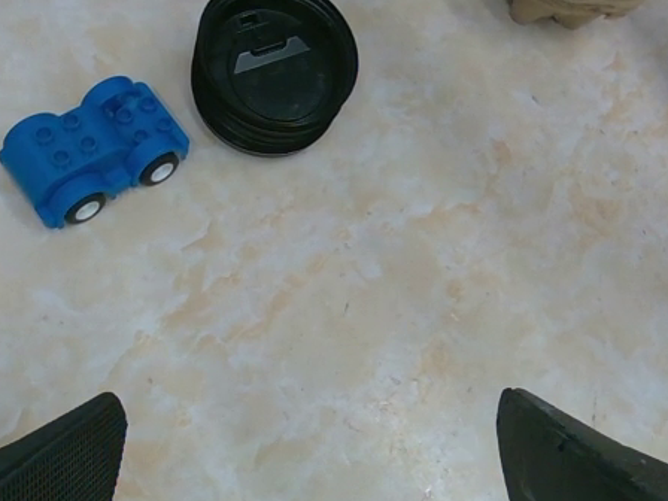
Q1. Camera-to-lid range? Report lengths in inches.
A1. 15

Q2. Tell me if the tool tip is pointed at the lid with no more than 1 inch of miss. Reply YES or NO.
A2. NO

